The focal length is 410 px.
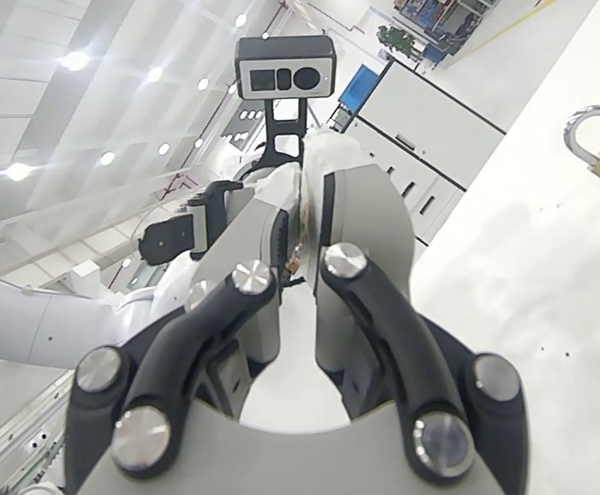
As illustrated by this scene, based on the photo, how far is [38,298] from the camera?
0.541 m

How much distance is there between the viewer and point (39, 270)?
5.524 meters

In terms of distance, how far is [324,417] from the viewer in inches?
19.83

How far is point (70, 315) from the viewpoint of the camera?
1.807 ft

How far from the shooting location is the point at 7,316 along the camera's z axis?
517 millimetres

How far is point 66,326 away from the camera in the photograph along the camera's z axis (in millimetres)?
544

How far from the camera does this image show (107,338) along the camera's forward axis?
55.7 cm

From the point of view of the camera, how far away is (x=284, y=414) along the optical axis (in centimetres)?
54.0

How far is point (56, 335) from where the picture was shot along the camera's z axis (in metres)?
0.538
